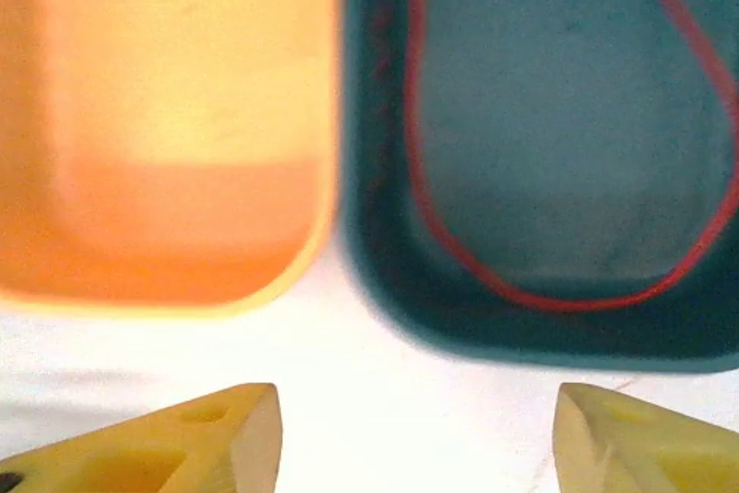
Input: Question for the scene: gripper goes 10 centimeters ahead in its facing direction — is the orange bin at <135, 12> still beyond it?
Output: yes
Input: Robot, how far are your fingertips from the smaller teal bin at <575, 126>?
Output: 18.1 centimeters
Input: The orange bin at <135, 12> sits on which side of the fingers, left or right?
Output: left
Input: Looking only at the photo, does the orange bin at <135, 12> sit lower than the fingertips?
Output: no
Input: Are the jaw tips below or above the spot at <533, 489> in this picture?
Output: above
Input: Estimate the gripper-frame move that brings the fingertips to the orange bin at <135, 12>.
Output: left by 12.7 centimeters, up by 2.8 centimeters, forward by 20.6 centimeters
